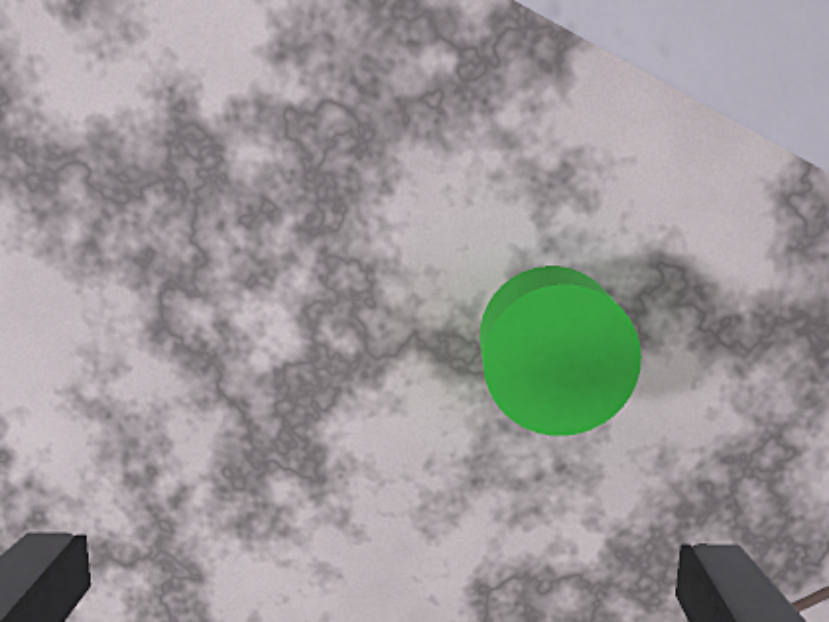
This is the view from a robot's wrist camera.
Input: How far is it, along the gripper's heading, from the fingertips to the cylinder?
A) 4.2 cm
B) 7.7 cm
Output: B
Input: Determine if the cylinder is positioned left of the end effector.
A) No
B) Yes
Output: A
Input: Ignoring left-right and up-down, how far ahead of the fingers along the tool axis is the spot at pixel (583, 374)?
A) 4.1 cm
B) 7.7 cm
Output: B
Input: Which way is the spot at pixel (583, 374) from the fingertips, left or right, and how far?
A) left: 4.4 cm
B) right: 4.4 cm
Output: B
